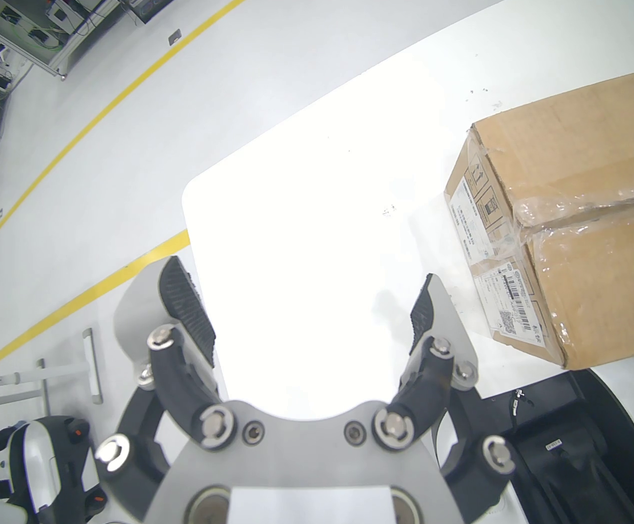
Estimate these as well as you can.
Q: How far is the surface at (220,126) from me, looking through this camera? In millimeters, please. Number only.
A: 1362
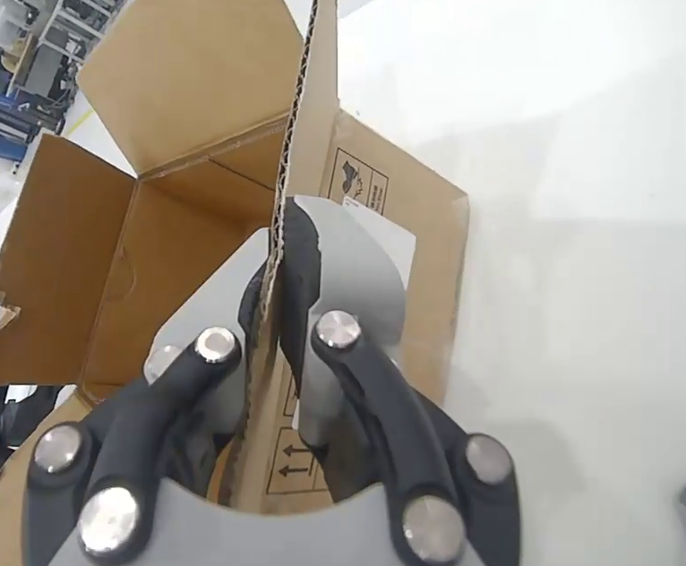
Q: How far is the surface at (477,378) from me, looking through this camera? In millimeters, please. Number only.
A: 322
